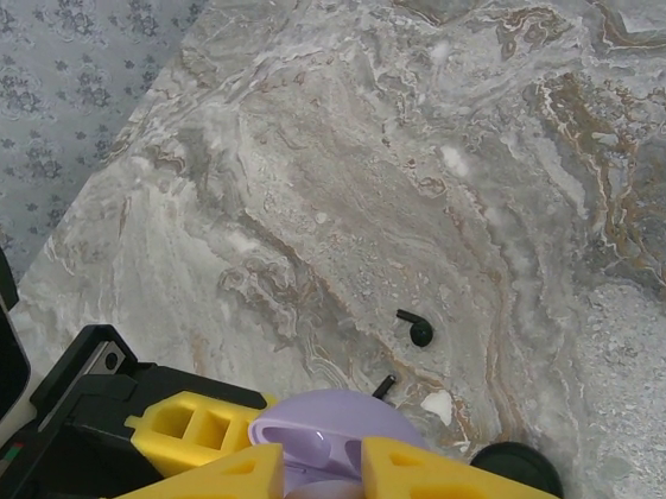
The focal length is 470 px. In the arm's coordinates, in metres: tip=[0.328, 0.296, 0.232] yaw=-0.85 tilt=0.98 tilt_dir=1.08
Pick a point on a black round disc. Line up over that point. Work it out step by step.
Black round disc: pixel (518, 463)
Spot straight below the gripper: (358, 466)
Gap right in the picture ≈ 0.016 m
Gap up in the picture ≈ 0.011 m
Picture right, in the arm's axes = (cos(yaw), sin(yaw)) = (cos(-0.85), sin(-0.85)) = (0.660, -0.751)
Picture up, in the arm's axes = (-sin(yaw), cos(yaw)) = (0.751, 0.660)
Move = gap right × picture right + gap up × picture up = 0.016 × (0.660, -0.751) + 0.011 × (0.751, 0.660) = (0.019, -0.005) m
New position = tip + move = (0.328, 0.296) + (0.019, -0.005) = (0.347, 0.291) m
Length of the move = √(0.019² + (-0.005)²) = 0.01965 m
Lined up before moving (within 0.02 m)? 0.01965 < 0.02, so yes
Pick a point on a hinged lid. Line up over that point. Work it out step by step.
Hinged lid: pixel (328, 428)
Spot straight below the gripper: (358, 466)
Gap right in the picture ≈ -0.008 m
Gap up in the picture ≈ 0.009 m
Picture right, in the arm's axes = (cos(yaw), sin(yaw)) = (cos(-0.85), sin(-0.85)) = (0.660, -0.751)
Picture up, in the arm's axes = (-sin(yaw), cos(yaw)) = (0.751, 0.660)
Move = gap right × picture right + gap up × picture up = -0.008 × (0.660, -0.751) + 0.009 × (0.751, 0.660) = (0.001, 0.012) m
New position = tip + move = (0.328, 0.296) + (0.001, 0.012) = (0.329, 0.308) m
Length of the move = √(0.001² + 0.012²) = 0.012 m
Lined up before moving (within 0.02 m)? 0.012 < 0.02, so yes
